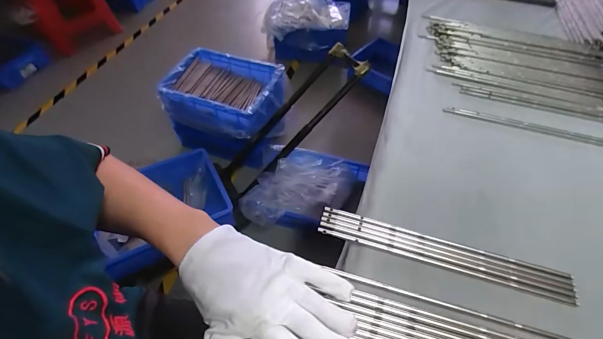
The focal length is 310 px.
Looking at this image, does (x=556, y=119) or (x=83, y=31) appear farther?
(x=83, y=31)

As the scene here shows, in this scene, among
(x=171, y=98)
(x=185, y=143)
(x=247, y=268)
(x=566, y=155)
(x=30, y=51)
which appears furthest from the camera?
(x=30, y=51)

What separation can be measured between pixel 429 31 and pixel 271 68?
0.739 meters

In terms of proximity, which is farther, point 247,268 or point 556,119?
point 556,119

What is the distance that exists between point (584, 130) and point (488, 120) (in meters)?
0.126

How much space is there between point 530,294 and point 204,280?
307mm

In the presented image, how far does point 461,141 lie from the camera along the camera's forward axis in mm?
429

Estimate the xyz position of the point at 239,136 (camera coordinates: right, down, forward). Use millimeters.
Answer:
(-224, -120, 1135)

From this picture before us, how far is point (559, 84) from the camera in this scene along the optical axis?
1.587ft

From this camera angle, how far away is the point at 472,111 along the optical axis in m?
0.455

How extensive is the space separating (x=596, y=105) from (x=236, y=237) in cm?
54.8

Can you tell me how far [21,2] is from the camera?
1.505 meters

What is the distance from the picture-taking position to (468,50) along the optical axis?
0.529 metres

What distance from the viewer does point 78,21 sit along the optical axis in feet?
5.211

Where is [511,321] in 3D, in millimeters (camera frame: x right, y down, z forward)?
(192, 139, 286)

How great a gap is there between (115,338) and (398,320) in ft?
0.754

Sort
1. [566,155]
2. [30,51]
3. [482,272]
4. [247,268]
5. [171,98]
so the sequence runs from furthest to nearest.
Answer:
[30,51] → [171,98] → [566,155] → [482,272] → [247,268]

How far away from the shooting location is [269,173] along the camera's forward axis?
3.387 ft

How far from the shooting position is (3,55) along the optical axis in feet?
4.980

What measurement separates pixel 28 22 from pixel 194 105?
1.147 meters

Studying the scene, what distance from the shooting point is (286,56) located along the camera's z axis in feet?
5.871

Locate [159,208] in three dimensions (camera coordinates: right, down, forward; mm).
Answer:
(-141, 38, 312)
